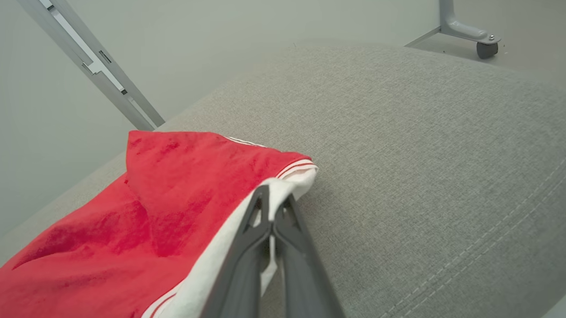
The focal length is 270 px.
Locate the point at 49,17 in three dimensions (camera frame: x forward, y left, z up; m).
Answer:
(0.575, 0.542, 0.332)

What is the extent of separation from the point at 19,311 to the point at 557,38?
1331 millimetres

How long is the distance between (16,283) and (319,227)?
0.267m

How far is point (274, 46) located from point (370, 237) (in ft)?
2.394

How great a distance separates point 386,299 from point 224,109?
0.331 m

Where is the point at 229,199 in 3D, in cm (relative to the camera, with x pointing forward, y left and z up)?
(21.0, 4.2, -3.2)

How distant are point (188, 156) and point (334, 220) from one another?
144mm

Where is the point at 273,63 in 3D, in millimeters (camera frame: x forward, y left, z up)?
(476, 16, 166)

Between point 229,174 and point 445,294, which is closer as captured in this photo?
point 445,294

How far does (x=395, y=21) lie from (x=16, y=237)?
1093 mm

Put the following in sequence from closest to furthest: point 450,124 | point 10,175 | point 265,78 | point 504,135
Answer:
point 504,135 < point 450,124 < point 265,78 < point 10,175

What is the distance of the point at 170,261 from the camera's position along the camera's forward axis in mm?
198

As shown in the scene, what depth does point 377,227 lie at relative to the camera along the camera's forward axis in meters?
0.197

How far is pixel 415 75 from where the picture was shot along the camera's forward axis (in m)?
0.301

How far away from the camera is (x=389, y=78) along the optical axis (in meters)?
0.311

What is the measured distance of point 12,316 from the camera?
7.72 inches

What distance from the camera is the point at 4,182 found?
661 millimetres

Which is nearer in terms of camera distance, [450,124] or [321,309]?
[321,309]

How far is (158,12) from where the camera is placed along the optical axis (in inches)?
26.13

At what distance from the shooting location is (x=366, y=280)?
7.04 inches

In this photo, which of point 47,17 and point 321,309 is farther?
point 47,17

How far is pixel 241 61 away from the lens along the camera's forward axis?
79.9cm

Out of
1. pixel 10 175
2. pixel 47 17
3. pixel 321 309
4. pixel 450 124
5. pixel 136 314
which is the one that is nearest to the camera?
pixel 321 309
